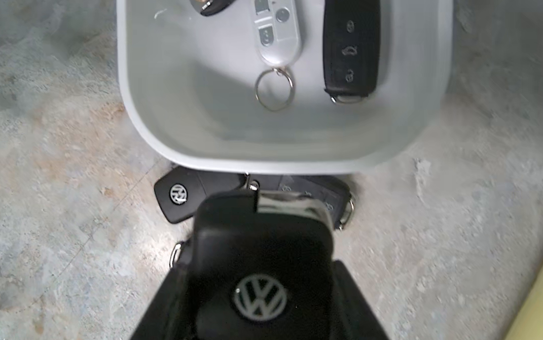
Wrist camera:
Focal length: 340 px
Looking through the camera, the spot at pixel x=104, y=272 is about 25 cm away.
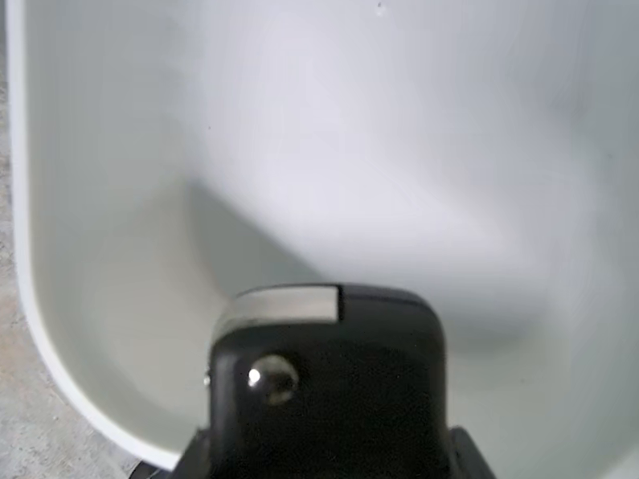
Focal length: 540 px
Looking through the camera, the spot at pixel x=330, y=248 is about 18 cm away.
